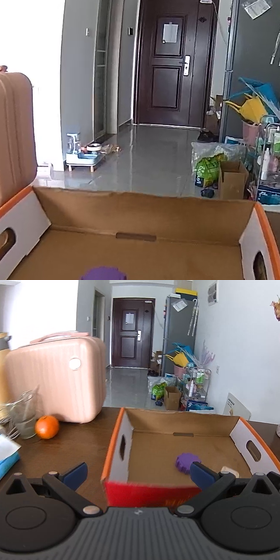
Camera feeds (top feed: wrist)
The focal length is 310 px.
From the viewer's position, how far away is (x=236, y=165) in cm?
230.6

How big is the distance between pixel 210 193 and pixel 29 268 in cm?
207.5

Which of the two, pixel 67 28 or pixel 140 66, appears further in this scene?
pixel 140 66

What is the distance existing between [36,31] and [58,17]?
0.250m

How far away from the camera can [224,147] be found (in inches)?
105.39

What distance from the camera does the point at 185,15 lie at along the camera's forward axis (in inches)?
173.20

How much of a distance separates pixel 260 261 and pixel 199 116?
4.499m

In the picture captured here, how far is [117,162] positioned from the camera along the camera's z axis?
320.9cm

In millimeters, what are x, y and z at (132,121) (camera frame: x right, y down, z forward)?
(-125, -308, 4976)

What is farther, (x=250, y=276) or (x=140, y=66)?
(x=140, y=66)

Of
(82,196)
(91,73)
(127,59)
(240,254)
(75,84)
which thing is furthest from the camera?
(127,59)

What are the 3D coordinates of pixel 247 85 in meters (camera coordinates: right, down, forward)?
(0.909, -0.513, 2.570)

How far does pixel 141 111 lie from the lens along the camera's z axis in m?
4.916

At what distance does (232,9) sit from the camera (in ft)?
8.728

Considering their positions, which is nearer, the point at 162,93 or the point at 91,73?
the point at 91,73

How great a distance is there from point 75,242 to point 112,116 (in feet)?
12.440

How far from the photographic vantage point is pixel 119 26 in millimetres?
3983

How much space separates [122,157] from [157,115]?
1633mm

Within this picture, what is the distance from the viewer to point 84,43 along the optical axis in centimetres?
312.1

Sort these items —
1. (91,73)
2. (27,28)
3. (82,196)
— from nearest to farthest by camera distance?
(82,196)
(27,28)
(91,73)

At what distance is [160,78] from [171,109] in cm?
52.7

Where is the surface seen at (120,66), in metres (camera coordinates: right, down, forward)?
(-0.296, -1.020, 4.182)

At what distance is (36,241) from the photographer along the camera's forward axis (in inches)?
15.82
